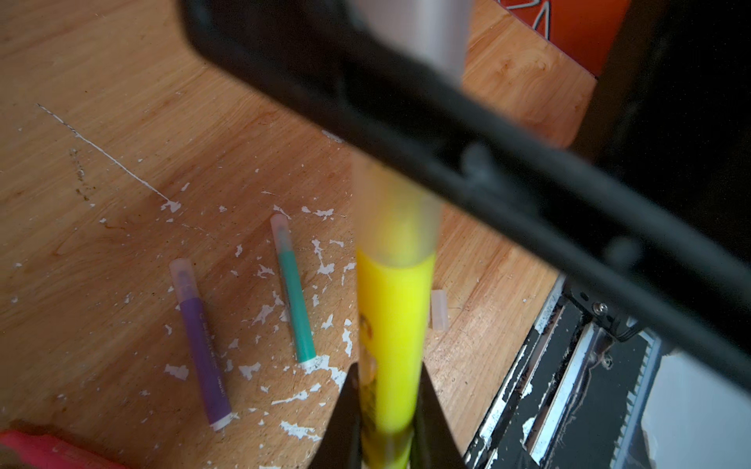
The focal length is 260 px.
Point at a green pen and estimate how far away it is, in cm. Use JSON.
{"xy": [280, 227], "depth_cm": 25.8}
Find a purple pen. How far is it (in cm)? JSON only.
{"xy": [217, 407], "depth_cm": 20.5}
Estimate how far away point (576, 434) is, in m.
0.251
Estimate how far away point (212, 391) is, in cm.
20.8
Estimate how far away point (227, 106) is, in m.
0.299
